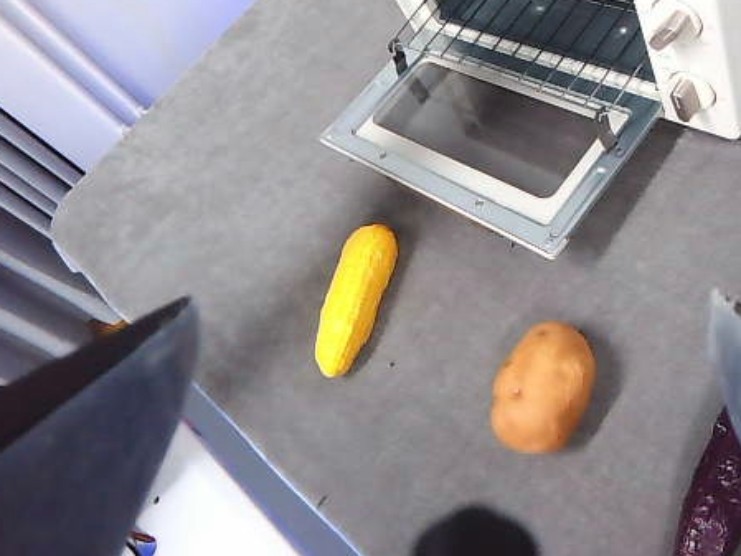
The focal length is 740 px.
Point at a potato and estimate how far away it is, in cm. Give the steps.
Position in the image: (542, 388)
Edge pixels: (513, 448), (573, 327)
Size in the image = √((573 - 513)² + (448 - 327)²) = 135 px
Actual size ≈ 9.0 cm
Distance = focal length · actual size / size in the image = 740 · 9.0 / 135 = 49.3 cm
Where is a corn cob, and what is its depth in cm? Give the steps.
Position in the image: (370, 249)
Edge pixels: (327, 376), (379, 225)
Size in the image = √((379 - 327)² + (376 - 225)²) = 160 px
Actual size ≈ 13.1 cm
Distance = focal length · actual size / size in the image = 740 · 13.1 / 160 = 60.6 cm
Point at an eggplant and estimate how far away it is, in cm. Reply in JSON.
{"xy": [725, 495], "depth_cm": 43.8}
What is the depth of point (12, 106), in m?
1.374
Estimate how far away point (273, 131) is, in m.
0.819
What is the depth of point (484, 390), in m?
0.560
